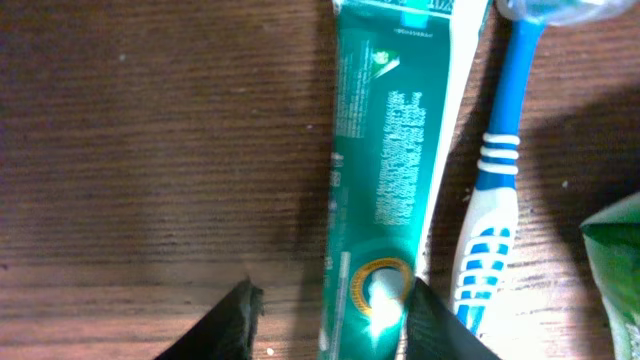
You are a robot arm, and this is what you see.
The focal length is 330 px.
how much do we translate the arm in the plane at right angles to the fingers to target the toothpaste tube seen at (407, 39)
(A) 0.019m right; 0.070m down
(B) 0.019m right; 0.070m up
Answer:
(B) 0.019m right; 0.070m up
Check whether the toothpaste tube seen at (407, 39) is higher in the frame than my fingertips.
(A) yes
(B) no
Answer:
(A) yes
